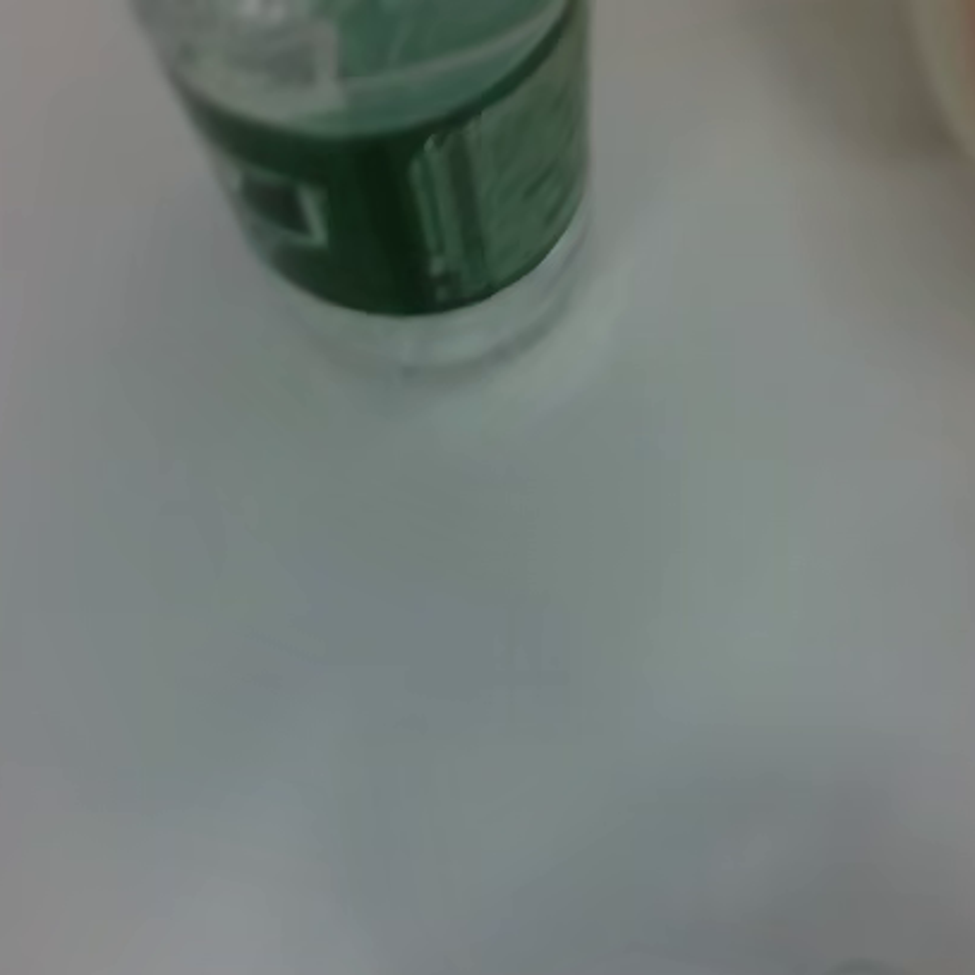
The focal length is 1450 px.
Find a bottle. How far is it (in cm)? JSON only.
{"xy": [413, 168], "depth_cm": 18.9}
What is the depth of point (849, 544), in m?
0.244
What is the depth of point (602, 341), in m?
0.258
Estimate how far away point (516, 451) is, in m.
0.253
